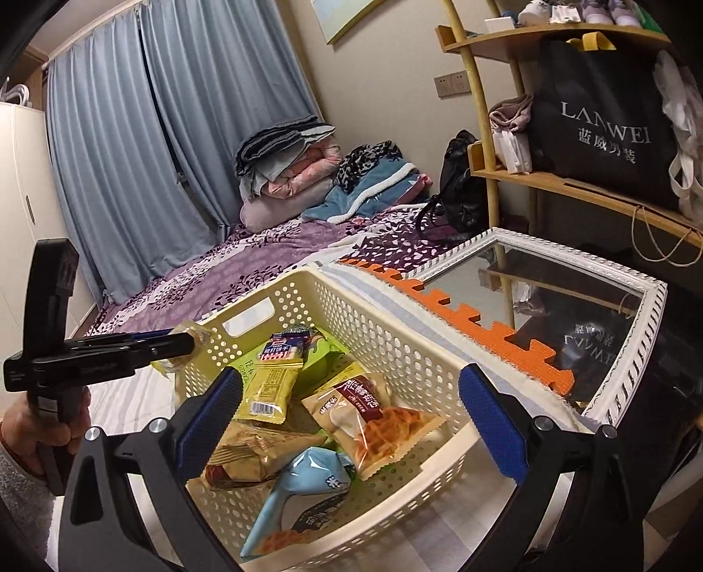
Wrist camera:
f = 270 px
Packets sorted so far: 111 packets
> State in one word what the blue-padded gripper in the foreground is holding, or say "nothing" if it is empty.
nothing
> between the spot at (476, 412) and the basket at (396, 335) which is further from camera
The basket at (396, 335).
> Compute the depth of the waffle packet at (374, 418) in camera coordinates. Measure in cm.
17.2 centimeters.
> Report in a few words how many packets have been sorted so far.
111 packets
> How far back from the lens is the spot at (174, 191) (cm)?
125.1 centimeters.
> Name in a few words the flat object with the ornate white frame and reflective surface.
a framed mirror
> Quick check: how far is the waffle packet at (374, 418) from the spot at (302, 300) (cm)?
20.9 centimeters.
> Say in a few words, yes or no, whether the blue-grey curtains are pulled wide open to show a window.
No, they are closed.
